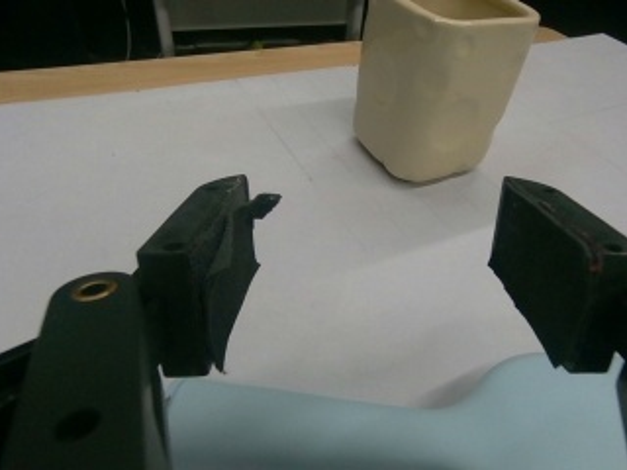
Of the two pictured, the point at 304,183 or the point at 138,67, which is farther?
the point at 138,67

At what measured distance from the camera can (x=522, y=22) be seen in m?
0.224

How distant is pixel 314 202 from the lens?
26.8cm

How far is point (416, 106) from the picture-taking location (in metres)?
0.242

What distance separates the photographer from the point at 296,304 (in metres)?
0.213

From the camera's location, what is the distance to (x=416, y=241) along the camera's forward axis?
0.817 ft

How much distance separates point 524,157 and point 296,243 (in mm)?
205

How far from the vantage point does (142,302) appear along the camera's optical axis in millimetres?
75

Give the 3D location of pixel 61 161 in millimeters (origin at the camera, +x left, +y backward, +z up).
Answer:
(157, -281, 46)

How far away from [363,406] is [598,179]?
277mm

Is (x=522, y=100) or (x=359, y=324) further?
(x=522, y=100)

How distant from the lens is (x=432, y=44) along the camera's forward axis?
216mm

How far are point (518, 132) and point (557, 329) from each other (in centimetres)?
31.6

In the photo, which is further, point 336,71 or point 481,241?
point 336,71

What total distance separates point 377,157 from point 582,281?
22.7 centimetres

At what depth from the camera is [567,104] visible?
397 mm

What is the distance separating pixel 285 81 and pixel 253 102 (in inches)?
1.91

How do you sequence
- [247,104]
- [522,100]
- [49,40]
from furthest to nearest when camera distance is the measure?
[49,40], [522,100], [247,104]

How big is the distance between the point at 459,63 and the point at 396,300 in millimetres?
131

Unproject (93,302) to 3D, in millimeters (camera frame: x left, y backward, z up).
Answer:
(35, -72, -11)

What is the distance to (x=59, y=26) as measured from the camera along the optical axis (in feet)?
4.413

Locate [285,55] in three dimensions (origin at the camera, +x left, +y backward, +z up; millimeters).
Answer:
(30, -464, 194)

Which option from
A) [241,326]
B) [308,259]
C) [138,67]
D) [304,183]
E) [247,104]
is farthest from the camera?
[138,67]
